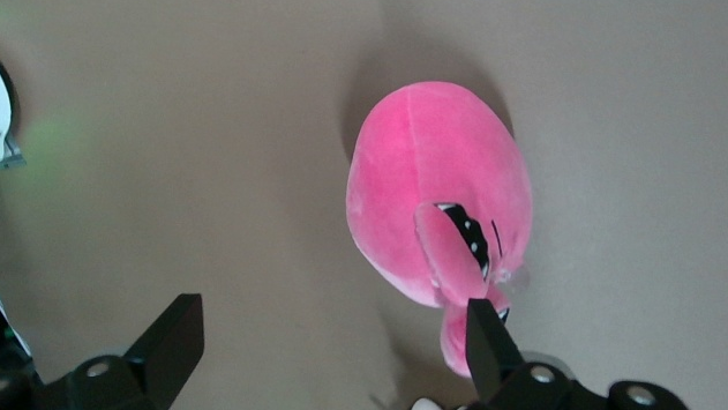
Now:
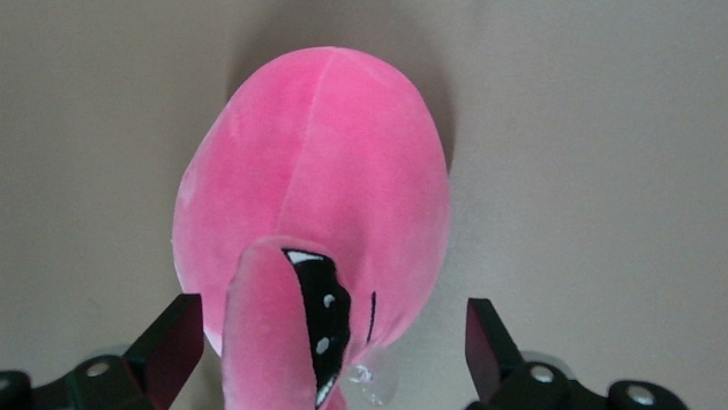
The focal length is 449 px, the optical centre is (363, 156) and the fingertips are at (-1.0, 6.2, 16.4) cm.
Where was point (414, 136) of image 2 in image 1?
[479, 120]
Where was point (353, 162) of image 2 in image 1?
[449, 149]
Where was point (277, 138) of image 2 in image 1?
[399, 153]
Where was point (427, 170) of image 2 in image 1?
[496, 137]
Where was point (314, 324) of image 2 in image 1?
[465, 236]
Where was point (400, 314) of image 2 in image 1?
[515, 232]
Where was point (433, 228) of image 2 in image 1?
[513, 171]
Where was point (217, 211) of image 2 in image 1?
[383, 208]
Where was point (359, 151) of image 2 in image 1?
[450, 142]
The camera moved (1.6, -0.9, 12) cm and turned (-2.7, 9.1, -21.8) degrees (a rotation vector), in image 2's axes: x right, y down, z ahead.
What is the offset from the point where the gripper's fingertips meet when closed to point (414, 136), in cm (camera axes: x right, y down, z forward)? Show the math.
Match in image 1: (479, 120)
Lens distortion: small
Corrected for the turn = (479, 120) rotated by (2.7, -9.1, 21.8) degrees = (416, 132)
Shift in y = 132 - 136 = -4 px, too small to triangulate
Depth by eye ≈ 19.9 cm
Right of the camera = (x - centre x) × depth / focal length = (414 - 363) × 19.9 / 449 = 2.3 cm
Down from the camera = (y - centre y) × depth / focal length = (136 - 156) × 19.9 / 449 = -0.9 cm
Offset = (right, down, depth) - fingertips = (2.3, -0.9, 19.9) - (-1.0, 6.2, 16.4) = (3.3, -7.1, 3.5) cm
Would closing now pinch that exact spot? no
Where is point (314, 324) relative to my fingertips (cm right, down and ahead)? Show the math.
Match in image 1: (465, 236)
Lens distortion: small
Corrected for the turn = (465, 236) rotated by (2.7, -9.1, 21.8) degrees = (361, 232)
Shift in y = 232 - 324 = -92 px
Pixels from centre = 232 - 156 = 76 px
Depth = (focal length × move down - pixels from centre × move ahead) / shift = (449 × (-0.9) - 76 × 12) / (-92) = (-404.1 - 912) / (-92) = -1316.1 / (-92) = 14.3 cm
Right of the camera = (x - centre x) × depth / focal length = (314 - 363) × 14.3 / 449 = -1.6 cm
Down from the camera = (y - centre y) × depth / focal length = (324 - 156) × 14.3 / 449 = 5.4 cm
Offset = (right, down, depth) - fingertips = (-1.6, 5.4, 14.3) - (-1.0, 6.2, 16.4) = (-0.6, -0.8, -2.1) cm
Would closing now pinch that exact spot? maybe
